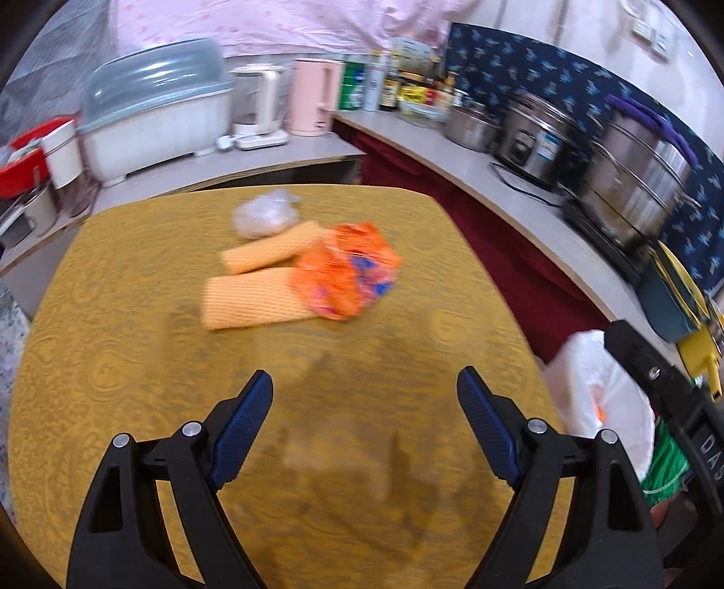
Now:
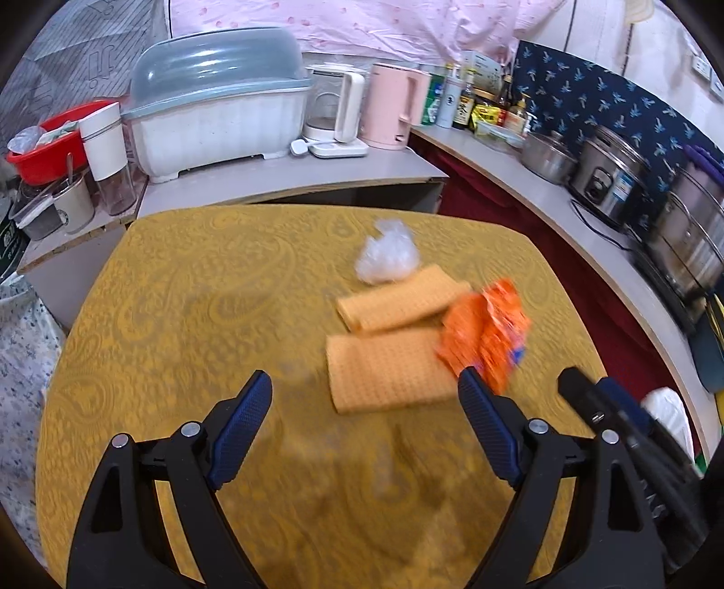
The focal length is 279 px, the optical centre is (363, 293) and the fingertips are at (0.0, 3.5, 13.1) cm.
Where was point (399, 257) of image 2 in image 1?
[268, 214]
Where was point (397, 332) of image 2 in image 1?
[261, 270]
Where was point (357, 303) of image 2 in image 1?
[233, 252]
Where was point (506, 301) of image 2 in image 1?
[370, 241]
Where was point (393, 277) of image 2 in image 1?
[269, 231]
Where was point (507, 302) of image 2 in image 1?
[372, 242]
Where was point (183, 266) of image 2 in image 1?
[121, 245]
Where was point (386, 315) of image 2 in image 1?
[253, 258]
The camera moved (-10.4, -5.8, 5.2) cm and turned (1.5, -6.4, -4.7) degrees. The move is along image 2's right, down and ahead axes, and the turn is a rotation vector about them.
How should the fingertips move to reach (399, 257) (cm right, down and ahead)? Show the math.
Same point in image 1: (268, 214)
Lens distortion: too large to triangulate
Estimated depth ≈ 25.7 cm
Right of the camera = (x − centre x) × depth ÷ focal length = (399 − 363) × 25.7 ÷ 279 = 3.3 cm
Down from the camera = (y − centre y) × depth ÷ focal length = (257 − 293) × 25.7 ÷ 279 = -3.3 cm
Offset = (right, down, depth) − fingertips = (3.3, -3.3, 25.7) − (0.0, 3.5, 13.1) = (3.3, -6.8, 12.6) cm
Between the fingers? no
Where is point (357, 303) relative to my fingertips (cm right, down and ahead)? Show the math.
Same point in image 1: (233, 252)
Lens distortion: too large to triangulate
Estimated depth ≈ 25.9 cm
Right of the camera = (x − centre x) × depth ÷ focal length = (357 − 363) × 25.9 ÷ 279 = -0.6 cm
Down from the camera = (y − centre y) × depth ÷ focal length = (303 − 293) × 25.9 ÷ 279 = 0.9 cm
Offset = (right, down, depth) − fingertips = (-0.6, 0.9, 25.9) − (0.0, 3.5, 13.1) = (-0.6, -2.6, 12.8) cm
Between the fingers? no
